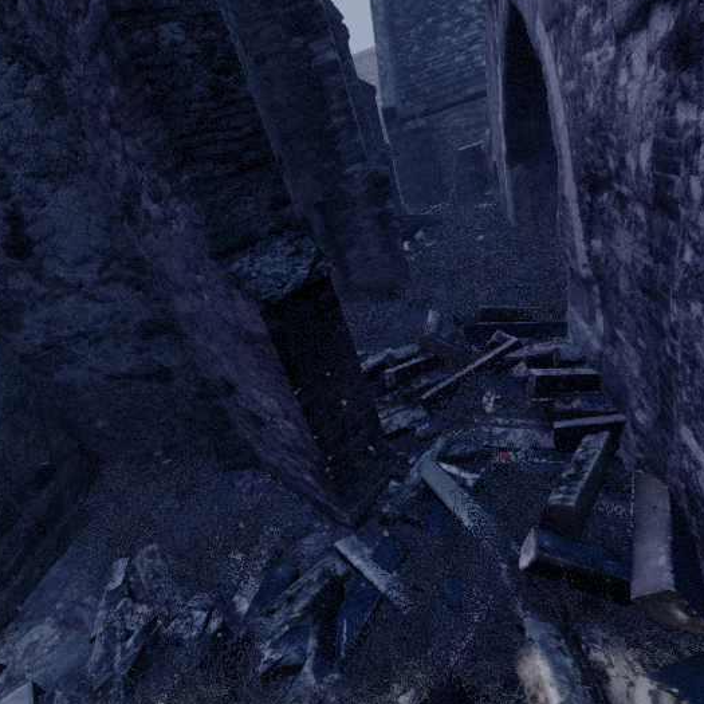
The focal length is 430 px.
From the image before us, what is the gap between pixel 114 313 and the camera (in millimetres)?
4049

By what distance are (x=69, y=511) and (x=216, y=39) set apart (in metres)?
4.56

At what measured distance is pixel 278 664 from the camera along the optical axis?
2654mm

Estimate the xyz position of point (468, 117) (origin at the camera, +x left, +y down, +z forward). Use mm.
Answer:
(-3668, -7405, 13872)

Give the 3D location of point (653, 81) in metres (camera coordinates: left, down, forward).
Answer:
(-1.40, -1.25, 2.05)

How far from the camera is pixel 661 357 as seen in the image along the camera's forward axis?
2.47 m

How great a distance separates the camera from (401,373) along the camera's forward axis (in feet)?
15.5

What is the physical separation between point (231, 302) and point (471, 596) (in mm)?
2358

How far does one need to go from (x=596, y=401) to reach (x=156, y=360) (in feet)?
13.4

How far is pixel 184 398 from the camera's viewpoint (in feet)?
14.6

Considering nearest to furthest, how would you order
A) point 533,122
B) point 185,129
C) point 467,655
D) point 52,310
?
point 467,655 < point 185,129 < point 52,310 < point 533,122

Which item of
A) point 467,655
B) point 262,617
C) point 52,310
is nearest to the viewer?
point 467,655

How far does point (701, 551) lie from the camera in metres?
2.32

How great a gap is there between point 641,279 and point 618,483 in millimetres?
1400

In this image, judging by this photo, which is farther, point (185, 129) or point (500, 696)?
point (185, 129)

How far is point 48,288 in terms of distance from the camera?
4007 mm

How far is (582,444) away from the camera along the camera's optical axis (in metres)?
3.25

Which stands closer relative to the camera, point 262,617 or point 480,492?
point 262,617

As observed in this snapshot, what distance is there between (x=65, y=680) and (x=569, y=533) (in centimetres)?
371

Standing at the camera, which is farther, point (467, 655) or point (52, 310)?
point (52, 310)

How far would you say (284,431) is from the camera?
3450 millimetres

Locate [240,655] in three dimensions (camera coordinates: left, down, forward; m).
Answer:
(0.72, 1.96, 2.71)

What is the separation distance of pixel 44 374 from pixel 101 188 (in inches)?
88.4
